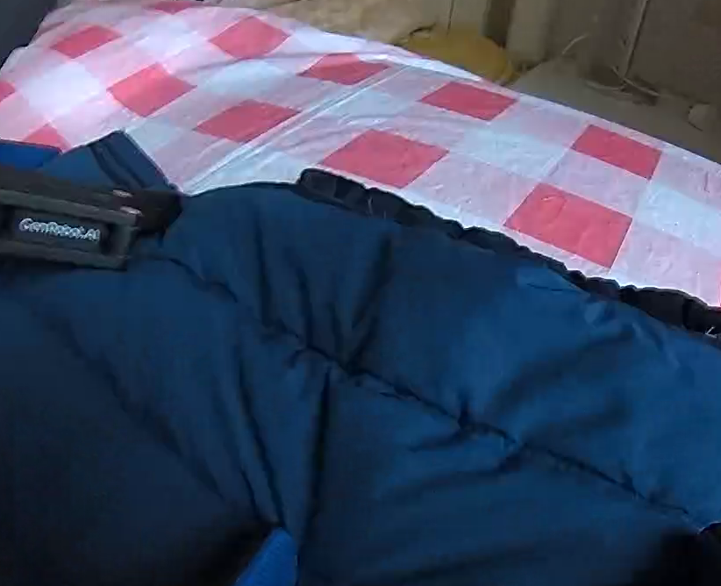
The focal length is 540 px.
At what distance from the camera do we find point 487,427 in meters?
0.119

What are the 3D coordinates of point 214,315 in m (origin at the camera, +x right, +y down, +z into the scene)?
(-0.042, 0.005, 0.152)

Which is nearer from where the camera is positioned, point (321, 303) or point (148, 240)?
point (321, 303)

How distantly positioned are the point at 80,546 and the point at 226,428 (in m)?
0.046

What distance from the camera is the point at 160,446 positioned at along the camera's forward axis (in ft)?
0.400

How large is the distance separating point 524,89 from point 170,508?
0.853 m

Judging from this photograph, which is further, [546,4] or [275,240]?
[546,4]

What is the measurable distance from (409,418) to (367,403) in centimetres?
1.1

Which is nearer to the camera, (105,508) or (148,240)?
(105,508)

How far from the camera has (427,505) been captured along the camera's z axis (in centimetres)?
10.9

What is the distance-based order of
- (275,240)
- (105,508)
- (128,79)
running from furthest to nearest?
(128,79), (275,240), (105,508)

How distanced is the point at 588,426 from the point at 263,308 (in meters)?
0.095

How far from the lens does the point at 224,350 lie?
0.142m

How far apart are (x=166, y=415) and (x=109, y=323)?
40 mm

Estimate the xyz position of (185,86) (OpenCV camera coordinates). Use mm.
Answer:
(-149, -170, 405)

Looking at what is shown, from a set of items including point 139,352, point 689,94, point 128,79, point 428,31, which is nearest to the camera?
point 139,352

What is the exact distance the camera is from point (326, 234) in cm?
16.6

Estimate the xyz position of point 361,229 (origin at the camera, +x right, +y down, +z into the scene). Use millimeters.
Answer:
(0, -19, 165)

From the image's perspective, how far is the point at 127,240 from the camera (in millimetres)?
177

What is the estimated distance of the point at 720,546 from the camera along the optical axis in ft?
0.263

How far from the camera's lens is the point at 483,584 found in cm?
9.7

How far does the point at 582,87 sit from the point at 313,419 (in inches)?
35.06

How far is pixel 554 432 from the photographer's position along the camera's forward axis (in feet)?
0.378
